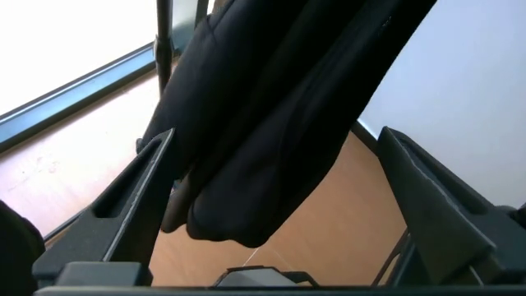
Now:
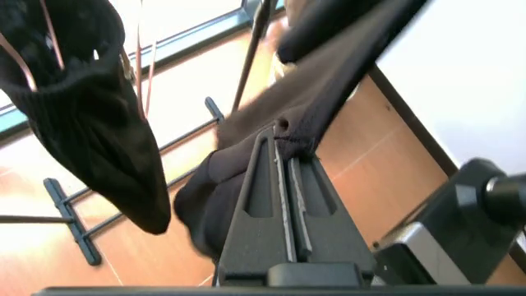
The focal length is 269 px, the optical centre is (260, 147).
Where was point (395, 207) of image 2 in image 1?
[359, 223]
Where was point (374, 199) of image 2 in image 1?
[336, 219]
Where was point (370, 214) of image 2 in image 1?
[335, 236]
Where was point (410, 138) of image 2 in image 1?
[361, 148]
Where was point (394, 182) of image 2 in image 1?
[354, 197]
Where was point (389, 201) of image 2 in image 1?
[351, 218]
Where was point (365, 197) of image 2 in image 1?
[327, 219]
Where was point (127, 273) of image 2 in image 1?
out of view
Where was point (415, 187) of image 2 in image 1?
[374, 197]
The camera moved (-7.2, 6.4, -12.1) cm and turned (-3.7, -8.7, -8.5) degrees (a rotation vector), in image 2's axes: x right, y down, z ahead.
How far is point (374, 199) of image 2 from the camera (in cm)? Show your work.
Match in image 1: (336, 219)
Lens distortion: small
Corrected for the turn = (336, 219) rotated by (3.7, 8.7, 8.5) degrees = (370, 218)
Parallax in y = 218 - 199 = 19 px
Pixels from centre = 218 - 147 = 71 px
Depth = (focal length · move down - pixels from centre · move ahead) / parallax = (269 · 6.4 - 71 · (-12.1)) / 19 = (1721.6 - (-859.1)) / 19 = 2580.7 / 19 = 135.8 cm
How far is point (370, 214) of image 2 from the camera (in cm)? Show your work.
Match in image 1: (335, 236)
Lens distortion: small
Corrected for the turn = (335, 236) rotated by (3.7, 8.7, 8.5) degrees = (366, 235)
Parallax in y = 235 - 214 = 21 px
Pixels from centre = 235 - 147 = 88 px
Depth = (focal length · move down - pixels from centre · move ahead) / parallax = (269 · 6.4 - 88 · (-12.1)) / 21 = (1721.6 - (-1064.8)) / 21 = 2786.4 / 21 = 132.7 cm
